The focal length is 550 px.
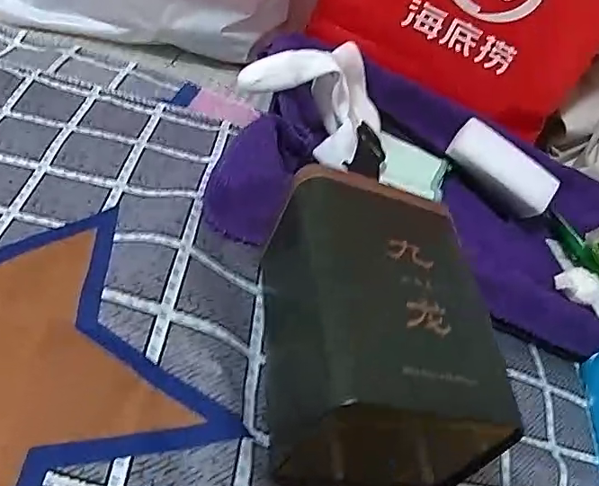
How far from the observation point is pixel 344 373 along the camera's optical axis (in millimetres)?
160

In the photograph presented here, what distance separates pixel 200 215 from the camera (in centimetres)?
26.8

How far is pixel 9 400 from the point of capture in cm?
16.9

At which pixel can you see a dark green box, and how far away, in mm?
(375, 329), 177 mm

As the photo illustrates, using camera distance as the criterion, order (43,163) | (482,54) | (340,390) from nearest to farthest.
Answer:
(340,390) → (43,163) → (482,54)

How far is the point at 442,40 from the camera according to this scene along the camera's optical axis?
0.427m

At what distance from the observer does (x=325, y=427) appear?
16.0 cm

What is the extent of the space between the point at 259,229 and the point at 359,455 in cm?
12.9

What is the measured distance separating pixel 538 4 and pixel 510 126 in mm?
119

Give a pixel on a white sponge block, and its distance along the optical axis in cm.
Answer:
(506, 168), 37.5 cm

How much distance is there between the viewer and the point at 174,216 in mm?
261

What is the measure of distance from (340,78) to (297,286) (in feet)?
0.561

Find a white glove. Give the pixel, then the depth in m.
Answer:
[322,74], 0.318 m

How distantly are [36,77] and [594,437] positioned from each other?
0.406 metres

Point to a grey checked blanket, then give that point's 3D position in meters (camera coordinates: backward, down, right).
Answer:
(96,168), at (-0.276, -0.042, -0.105)

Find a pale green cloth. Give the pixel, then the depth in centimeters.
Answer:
(413, 168), 38.4 centimeters

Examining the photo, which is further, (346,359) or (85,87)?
(85,87)

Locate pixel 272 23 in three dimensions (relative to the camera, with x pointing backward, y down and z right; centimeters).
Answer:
(-42.1, -17.8, -1.9)

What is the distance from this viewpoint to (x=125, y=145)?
0.969 feet

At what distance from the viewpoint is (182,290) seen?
22.9 cm

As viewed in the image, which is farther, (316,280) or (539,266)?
(539,266)

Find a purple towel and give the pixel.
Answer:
[527, 269]

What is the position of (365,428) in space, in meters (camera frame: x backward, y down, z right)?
(-0.164, 0.057, 0.021)
